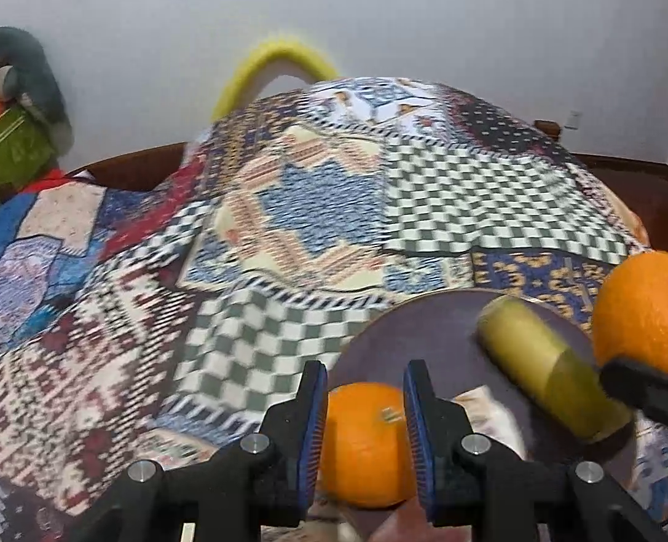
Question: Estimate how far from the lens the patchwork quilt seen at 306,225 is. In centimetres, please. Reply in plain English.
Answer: The patchwork quilt seen at 306,225 has a depth from the camera of 34.6 cm.

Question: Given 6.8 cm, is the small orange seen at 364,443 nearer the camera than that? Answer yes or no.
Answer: No

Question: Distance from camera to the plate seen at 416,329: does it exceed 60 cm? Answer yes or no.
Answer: No

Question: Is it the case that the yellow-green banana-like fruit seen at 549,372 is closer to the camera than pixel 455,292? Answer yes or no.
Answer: Yes

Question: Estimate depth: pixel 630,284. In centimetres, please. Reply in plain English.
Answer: Pixel 630,284 has a depth from the camera of 11.2 cm.

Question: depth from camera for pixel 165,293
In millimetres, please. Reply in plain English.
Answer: The camera is separated from pixel 165,293 by 277 mm.

